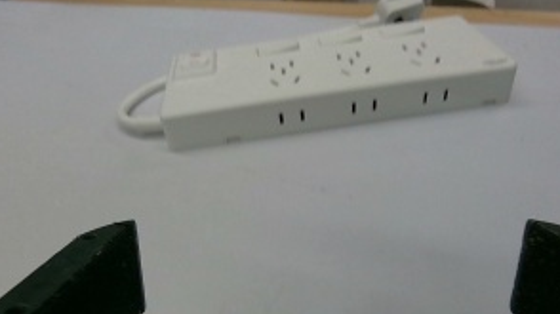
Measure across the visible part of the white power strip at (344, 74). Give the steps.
Physical size: about 25.3 cm
Endpoints: (120, 108), (502, 51)
Apparent size = sqrt((502 - 120)^2 + (108 - 51)^2) = 386 px
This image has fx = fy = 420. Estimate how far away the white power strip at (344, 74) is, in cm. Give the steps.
Depth = focal length * physical size / apparent size = 420 * 25.3 / 386 = 27.5 cm
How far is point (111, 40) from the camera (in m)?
0.40
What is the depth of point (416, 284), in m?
0.17
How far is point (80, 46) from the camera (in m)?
0.40
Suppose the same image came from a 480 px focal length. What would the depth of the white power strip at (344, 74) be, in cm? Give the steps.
Depth = focal length * physical size / apparent size = 480 * 25.3 / 386 = 31.5 cm
